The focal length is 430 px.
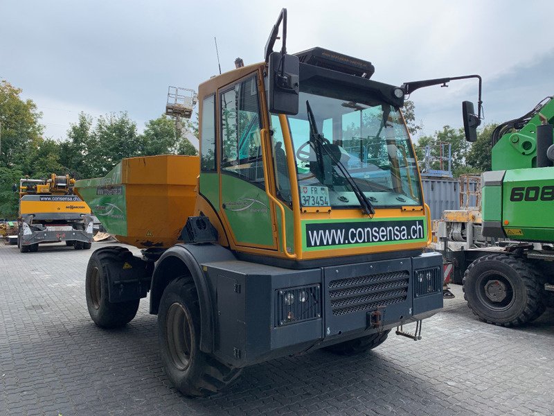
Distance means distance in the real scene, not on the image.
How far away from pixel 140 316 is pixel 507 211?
5738 millimetres

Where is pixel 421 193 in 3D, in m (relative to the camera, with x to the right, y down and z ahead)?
(1.44, -0.14, 4.34)

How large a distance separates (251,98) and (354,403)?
9.25 ft

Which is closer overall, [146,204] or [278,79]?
[278,79]

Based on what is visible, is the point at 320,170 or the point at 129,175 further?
the point at 129,175

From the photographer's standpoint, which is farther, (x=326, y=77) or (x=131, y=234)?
(x=131, y=234)

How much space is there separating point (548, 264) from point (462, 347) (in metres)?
1.94

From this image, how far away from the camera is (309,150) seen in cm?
356

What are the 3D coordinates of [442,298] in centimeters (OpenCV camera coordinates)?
(164, 90, 432)

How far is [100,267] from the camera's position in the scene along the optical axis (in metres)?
5.82

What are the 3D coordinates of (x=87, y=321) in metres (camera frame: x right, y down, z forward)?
(-2.90, 1.73, 6.64)

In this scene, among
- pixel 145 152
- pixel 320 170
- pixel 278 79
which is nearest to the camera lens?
pixel 278 79

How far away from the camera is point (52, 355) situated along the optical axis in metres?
5.12

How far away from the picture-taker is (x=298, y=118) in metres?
3.58

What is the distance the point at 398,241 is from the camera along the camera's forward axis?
13.0ft

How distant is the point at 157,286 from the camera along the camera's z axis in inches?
177

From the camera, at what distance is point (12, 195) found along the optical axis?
2267 cm

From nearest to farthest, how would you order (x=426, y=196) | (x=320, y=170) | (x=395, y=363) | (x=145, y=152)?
1. (x=320, y=170)
2. (x=395, y=363)
3. (x=426, y=196)
4. (x=145, y=152)

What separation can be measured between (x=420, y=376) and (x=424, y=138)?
39.8 meters

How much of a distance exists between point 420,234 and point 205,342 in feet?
7.36

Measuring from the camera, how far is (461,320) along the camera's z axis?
666 cm

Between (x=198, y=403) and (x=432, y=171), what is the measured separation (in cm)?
2401

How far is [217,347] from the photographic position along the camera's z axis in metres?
3.45
